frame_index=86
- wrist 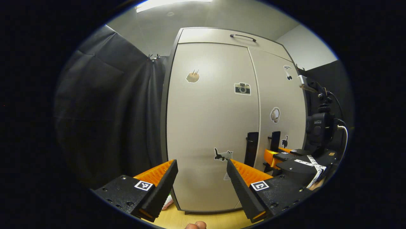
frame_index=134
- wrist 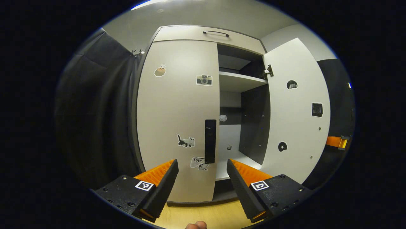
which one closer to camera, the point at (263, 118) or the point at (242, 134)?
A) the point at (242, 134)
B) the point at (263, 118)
B
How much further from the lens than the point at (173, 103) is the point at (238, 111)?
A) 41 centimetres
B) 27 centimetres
A
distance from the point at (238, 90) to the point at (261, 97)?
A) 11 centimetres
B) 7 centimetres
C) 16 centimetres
C
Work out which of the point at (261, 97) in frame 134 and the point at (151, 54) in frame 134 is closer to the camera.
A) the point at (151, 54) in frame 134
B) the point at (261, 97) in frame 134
A
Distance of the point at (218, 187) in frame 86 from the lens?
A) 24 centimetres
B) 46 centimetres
A
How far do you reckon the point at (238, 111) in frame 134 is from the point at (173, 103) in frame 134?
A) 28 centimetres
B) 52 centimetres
B
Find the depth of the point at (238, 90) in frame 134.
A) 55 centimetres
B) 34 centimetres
A
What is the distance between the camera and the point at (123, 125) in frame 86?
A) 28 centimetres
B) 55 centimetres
B
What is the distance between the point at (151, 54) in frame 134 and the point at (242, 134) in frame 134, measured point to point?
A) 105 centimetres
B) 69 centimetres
B
